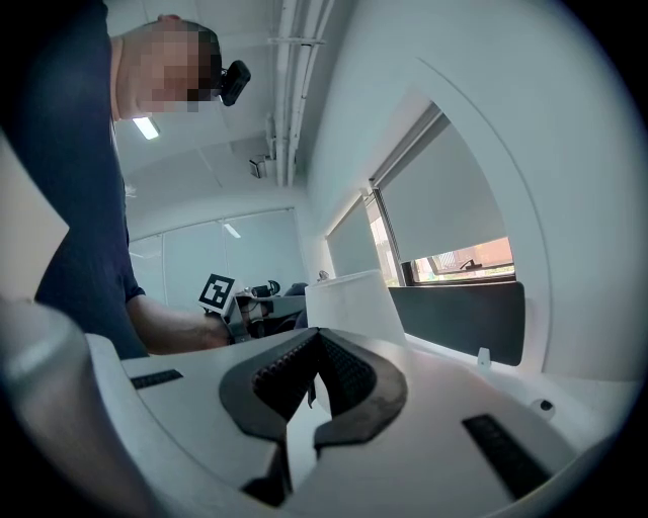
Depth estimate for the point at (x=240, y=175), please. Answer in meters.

It's 2.55m away.

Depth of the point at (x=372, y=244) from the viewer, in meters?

Estimated at 1.23m.

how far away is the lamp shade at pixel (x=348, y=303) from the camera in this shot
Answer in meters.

Depth: 0.17m.

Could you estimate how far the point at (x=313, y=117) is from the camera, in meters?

The point at (x=313, y=117) sits about 1.63m away.

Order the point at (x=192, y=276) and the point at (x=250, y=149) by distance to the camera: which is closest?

The point at (x=192, y=276) sits closer.

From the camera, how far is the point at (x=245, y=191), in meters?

Approximately 2.54m.

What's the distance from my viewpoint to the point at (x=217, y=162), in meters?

2.46m from the camera.

